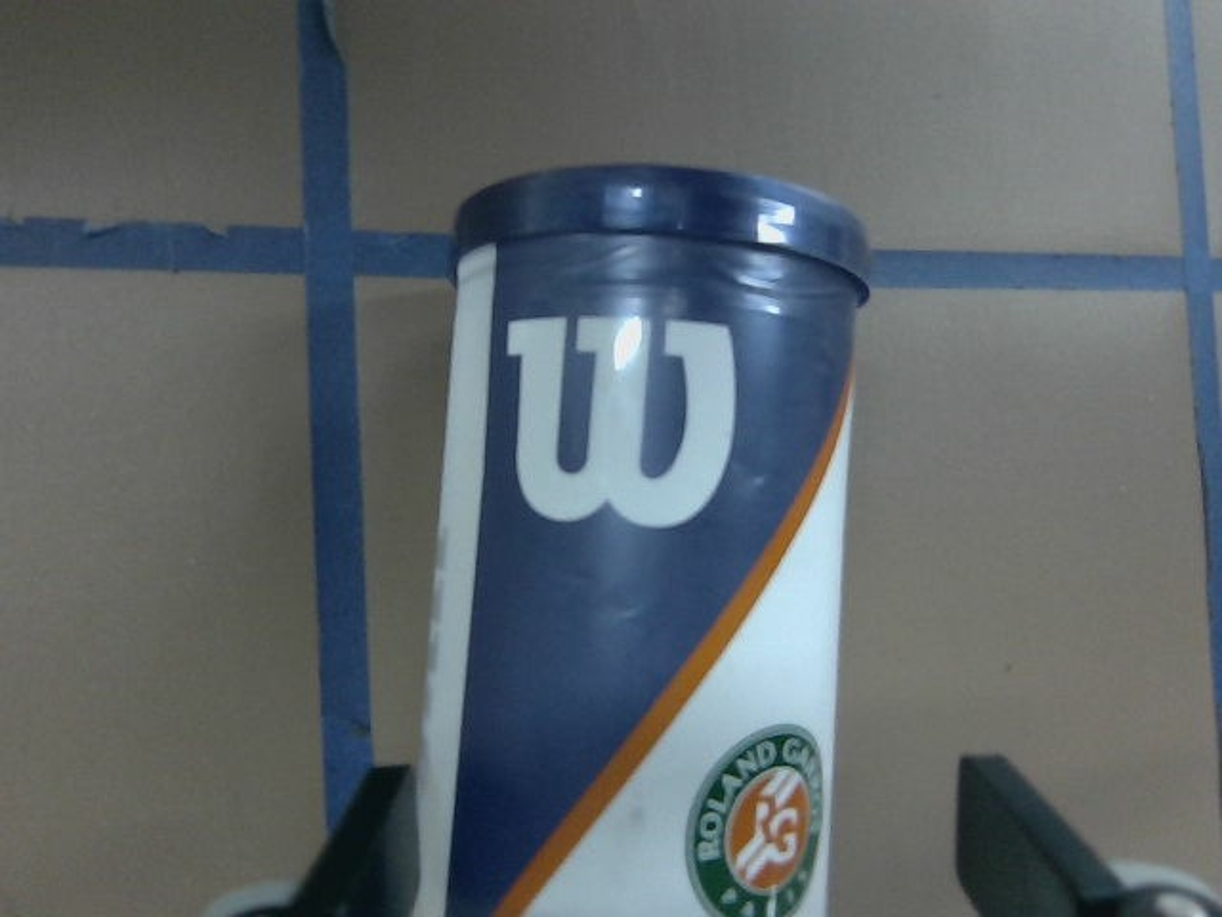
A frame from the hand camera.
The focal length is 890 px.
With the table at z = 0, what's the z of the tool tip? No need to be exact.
Approximately 4 cm

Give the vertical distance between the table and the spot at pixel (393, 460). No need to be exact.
Approximately 0 cm

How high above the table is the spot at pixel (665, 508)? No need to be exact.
Approximately 8 cm

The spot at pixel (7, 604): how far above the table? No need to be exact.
Approximately 0 cm

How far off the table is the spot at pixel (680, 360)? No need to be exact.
Approximately 8 cm

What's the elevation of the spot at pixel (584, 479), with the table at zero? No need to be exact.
Approximately 7 cm

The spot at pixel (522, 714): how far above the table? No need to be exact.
Approximately 7 cm

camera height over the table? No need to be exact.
Approximately 20 cm

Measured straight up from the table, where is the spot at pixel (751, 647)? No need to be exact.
Approximately 8 cm

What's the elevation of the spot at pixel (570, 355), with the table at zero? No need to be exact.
Approximately 7 cm

